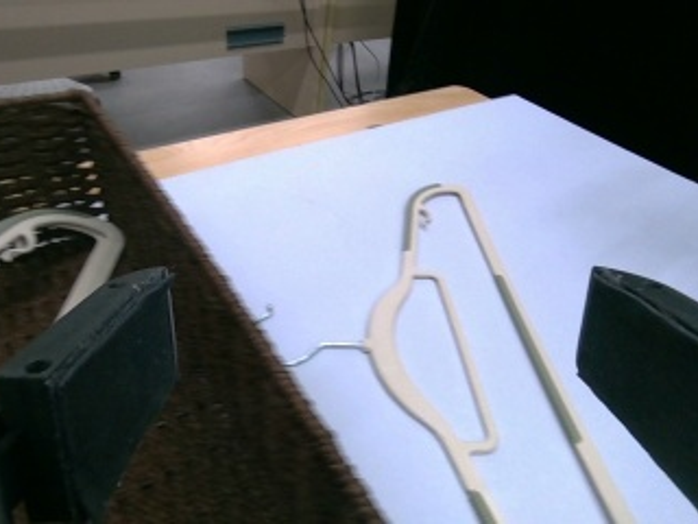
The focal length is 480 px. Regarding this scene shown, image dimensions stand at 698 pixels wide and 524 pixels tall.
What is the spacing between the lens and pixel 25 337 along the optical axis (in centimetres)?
28.5

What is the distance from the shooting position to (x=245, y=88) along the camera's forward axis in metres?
2.097

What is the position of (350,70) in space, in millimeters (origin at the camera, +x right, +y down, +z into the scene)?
(2, -809, 2006)

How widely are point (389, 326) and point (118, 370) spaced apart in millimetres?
283

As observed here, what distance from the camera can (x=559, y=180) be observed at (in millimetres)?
549

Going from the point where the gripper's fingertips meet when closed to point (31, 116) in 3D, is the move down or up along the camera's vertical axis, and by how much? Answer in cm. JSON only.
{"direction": "up", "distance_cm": 10.0}

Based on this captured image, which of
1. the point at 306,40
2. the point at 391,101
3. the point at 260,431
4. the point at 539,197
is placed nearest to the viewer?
the point at 260,431

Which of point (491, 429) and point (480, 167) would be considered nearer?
point (491, 429)

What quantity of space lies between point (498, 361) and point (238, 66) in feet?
7.529

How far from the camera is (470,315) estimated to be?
0.366 meters

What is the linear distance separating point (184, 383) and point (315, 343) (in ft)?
0.297

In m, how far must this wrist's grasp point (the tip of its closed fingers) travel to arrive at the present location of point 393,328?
0.237

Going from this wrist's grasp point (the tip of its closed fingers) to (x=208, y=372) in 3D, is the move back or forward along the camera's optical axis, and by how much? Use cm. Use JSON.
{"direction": "forward", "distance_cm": 13.8}

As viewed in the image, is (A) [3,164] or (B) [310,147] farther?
(B) [310,147]

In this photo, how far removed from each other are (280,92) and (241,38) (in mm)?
496

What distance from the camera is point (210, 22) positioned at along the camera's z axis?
1.415 metres

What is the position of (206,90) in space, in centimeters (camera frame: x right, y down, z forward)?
(-62.3, -74.5, 202.9)

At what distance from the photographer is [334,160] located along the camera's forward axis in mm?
517

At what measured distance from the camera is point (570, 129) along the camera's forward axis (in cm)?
66.5

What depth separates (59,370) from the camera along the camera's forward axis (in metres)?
0.059

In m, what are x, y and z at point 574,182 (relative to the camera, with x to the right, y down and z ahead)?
(0.257, -0.091, 0.551)

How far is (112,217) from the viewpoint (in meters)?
0.347

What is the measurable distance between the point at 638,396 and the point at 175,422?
0.244 meters

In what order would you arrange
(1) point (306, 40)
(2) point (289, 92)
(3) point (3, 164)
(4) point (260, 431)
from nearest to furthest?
1. (4) point (260, 431)
2. (3) point (3, 164)
3. (1) point (306, 40)
4. (2) point (289, 92)

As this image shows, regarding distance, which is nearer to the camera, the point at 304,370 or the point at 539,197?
the point at 304,370

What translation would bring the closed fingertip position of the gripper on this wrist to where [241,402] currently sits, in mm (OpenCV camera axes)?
(-54, 57, 101)

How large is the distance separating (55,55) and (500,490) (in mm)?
1445
